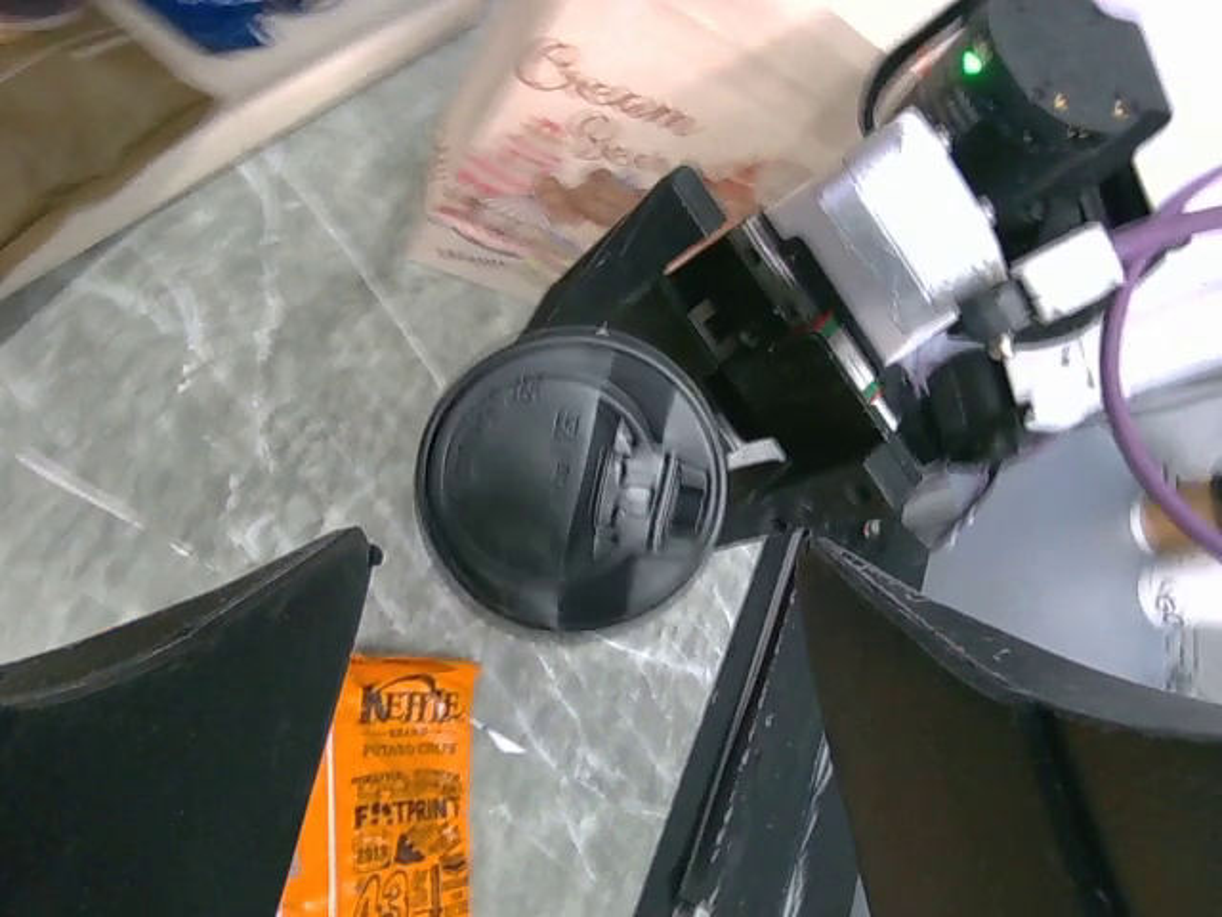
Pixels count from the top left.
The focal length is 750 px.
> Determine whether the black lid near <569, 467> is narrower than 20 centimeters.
Yes
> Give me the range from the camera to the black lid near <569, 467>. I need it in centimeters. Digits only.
21
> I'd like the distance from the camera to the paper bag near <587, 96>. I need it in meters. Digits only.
0.34
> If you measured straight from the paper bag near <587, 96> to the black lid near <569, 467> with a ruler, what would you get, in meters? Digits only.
0.22
